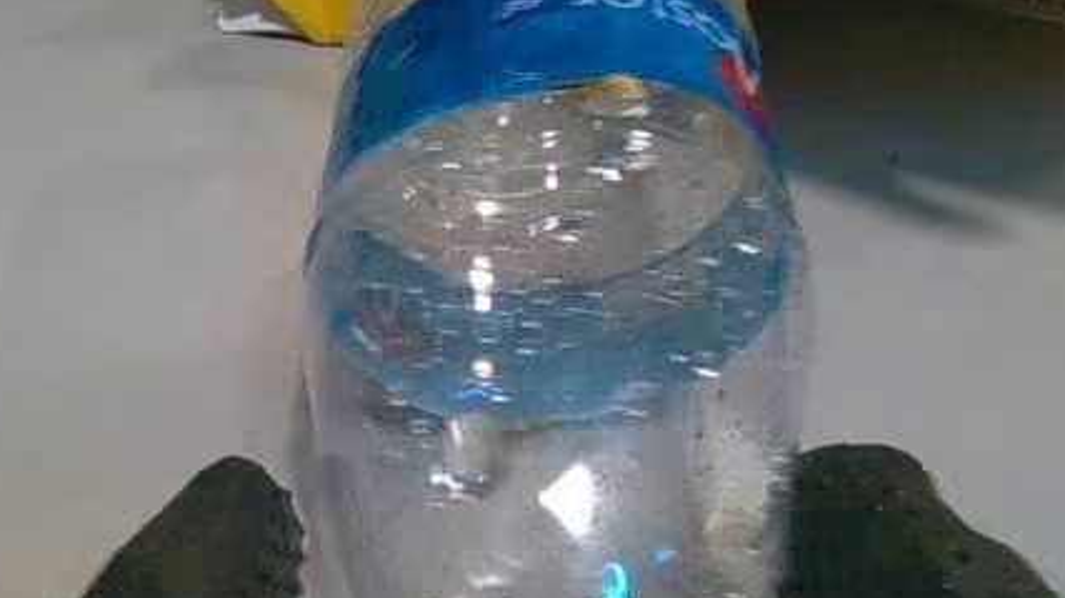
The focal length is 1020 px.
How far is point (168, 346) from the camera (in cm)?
14.8
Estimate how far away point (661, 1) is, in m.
0.100
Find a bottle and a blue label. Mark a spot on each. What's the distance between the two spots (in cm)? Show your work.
Bottle: pixel (556, 268), depth ≈ 9.0 cm
Blue label: pixel (551, 18), depth ≈ 9.8 cm
Difference across the image ≈ 2.6 cm
Depth difference = 9.8 − 9.0 = 0.8 cm
Total distance = √(difference across the image² + depth difference²) = √(2.6² + 0.8²) = 2.7 cm
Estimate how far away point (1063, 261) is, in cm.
14.8
